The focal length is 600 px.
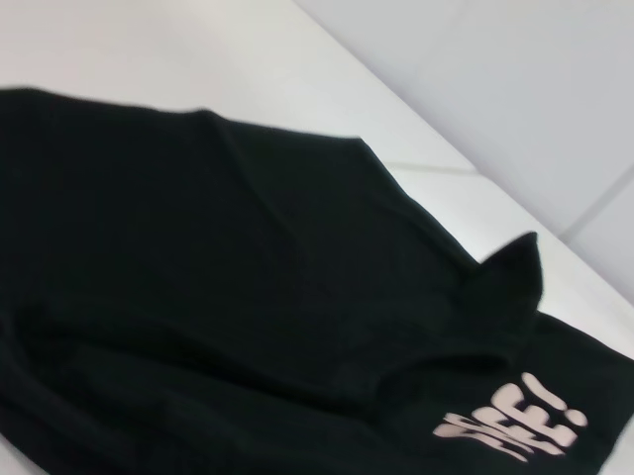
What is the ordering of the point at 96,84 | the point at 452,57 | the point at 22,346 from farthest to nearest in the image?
the point at 452,57, the point at 96,84, the point at 22,346

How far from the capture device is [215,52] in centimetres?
70.4

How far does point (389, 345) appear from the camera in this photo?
403mm

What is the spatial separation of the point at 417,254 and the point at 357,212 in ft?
0.215

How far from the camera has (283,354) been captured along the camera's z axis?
1.126ft

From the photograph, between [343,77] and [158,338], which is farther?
[343,77]

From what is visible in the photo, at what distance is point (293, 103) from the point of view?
725mm

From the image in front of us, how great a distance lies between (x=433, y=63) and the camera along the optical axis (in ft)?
3.394

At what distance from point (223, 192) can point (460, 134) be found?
2.208 feet

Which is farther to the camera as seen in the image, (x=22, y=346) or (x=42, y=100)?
(x=42, y=100)

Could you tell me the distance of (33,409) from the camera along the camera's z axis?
24.0 centimetres

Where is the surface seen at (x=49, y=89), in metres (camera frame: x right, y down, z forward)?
(-0.188, -0.109, 0.439)

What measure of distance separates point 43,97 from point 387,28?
781 millimetres

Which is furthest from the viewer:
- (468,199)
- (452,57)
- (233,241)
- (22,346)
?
(452,57)

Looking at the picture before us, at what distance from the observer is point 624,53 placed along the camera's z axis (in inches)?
34.19

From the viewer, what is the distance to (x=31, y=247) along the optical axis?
310 millimetres

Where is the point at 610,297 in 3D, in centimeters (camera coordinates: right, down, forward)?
(41.2, 7.8, 83.8)

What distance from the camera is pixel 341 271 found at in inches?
17.70

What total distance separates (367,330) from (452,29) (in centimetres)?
75.9

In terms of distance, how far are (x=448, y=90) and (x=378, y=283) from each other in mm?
654

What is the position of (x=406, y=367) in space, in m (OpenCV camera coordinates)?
(0.063, 0.083, 0.395)

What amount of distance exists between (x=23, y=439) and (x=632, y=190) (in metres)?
0.878

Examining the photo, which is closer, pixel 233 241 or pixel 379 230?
pixel 233 241
